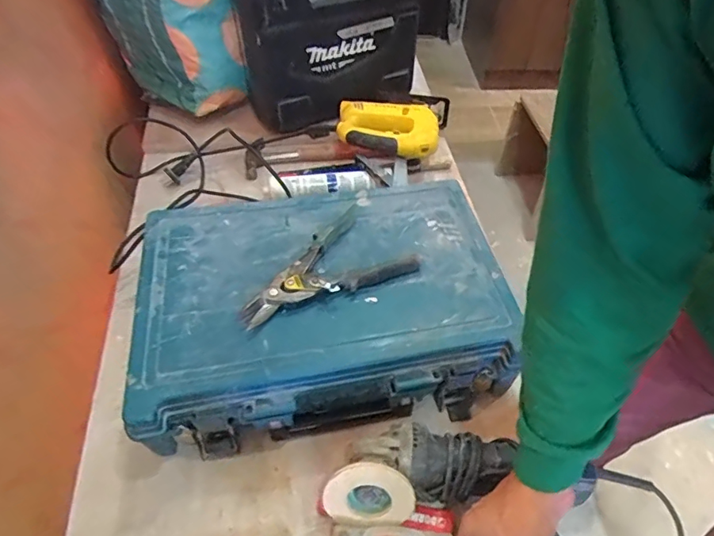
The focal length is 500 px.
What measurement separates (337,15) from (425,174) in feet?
1.095

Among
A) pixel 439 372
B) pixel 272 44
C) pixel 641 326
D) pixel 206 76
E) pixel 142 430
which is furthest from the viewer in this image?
pixel 206 76

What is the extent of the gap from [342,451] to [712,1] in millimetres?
584

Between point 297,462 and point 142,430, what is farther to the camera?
point 297,462

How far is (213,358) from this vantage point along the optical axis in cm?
59.5

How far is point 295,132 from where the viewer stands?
1010 mm

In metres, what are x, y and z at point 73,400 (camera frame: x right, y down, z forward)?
(-0.382, 0.180, 0.713)

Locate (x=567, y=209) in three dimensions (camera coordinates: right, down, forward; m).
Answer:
(0.152, -0.042, 0.351)

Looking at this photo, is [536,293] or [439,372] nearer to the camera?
[536,293]

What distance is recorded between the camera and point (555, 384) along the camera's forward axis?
15.72 inches

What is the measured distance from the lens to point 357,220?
2.427 ft

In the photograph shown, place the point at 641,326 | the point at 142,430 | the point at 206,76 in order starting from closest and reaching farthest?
1. the point at 641,326
2. the point at 142,430
3. the point at 206,76

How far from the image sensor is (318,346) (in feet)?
1.975

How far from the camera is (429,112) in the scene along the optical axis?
981mm

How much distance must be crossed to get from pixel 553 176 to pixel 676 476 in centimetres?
117.0

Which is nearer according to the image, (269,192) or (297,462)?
(297,462)

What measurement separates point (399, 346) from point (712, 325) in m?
0.324

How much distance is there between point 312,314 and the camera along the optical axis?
63.2cm

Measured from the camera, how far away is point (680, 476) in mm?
1156

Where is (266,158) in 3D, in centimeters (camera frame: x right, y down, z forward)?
(-17.4, -21.3, 100.0)

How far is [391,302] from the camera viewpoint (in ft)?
2.110

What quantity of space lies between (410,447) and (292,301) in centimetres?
22.2

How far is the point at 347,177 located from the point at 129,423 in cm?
54.2
